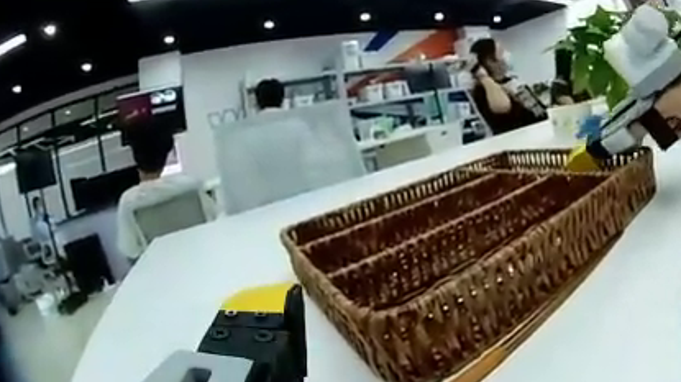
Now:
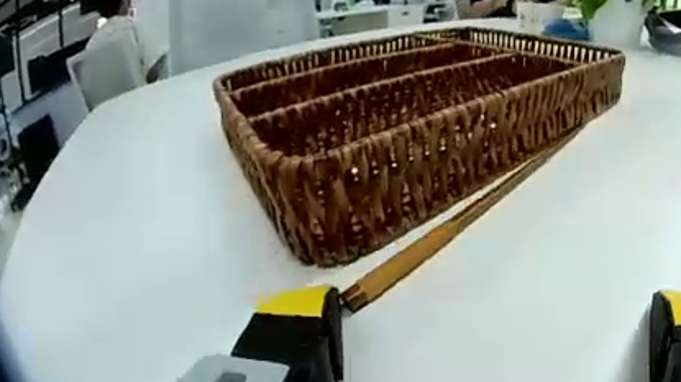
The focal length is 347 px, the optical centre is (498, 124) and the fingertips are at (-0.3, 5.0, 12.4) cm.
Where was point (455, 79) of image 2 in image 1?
[501, 211]
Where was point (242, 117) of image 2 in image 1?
[320, 274]
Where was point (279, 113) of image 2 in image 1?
[353, 268]
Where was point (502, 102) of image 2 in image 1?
[544, 235]
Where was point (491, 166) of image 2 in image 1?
[545, 288]
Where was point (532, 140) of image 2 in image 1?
[578, 256]
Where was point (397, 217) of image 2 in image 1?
[471, 344]
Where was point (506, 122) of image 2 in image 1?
[551, 248]
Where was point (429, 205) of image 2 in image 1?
[496, 331]
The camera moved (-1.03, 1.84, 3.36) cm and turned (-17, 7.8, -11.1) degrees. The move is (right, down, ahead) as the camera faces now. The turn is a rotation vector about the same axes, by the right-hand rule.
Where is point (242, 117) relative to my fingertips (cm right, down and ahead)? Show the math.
In image 1: (320, 274)
Lens distortion: too large to triangulate
Depth by eye ~ 15.0 cm
Right of the camera ~ -13.9 cm
Down from the camera ~ -0.4 cm
From the fingertips = (right, down, depth) - fingertips = (-13.9, -0.4, 15.0) - (-0.3, 5.0, 12.4) = (-13.6, -5.4, 2.6) cm
Between the fingers? no
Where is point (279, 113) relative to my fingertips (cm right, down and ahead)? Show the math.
In image 1: (353, 268)
Lens distortion: too large to triangulate
Depth by eye ~ 16.9 cm
Right of the camera ~ -12.5 cm
Down from the camera ~ -0.6 cm
From the fingertips = (right, down, depth) - fingertips = (-12.5, -0.6, 16.9) - (-0.3, 5.0, 12.4) = (-12.2, -5.6, 4.5) cm
Between the fingers? no
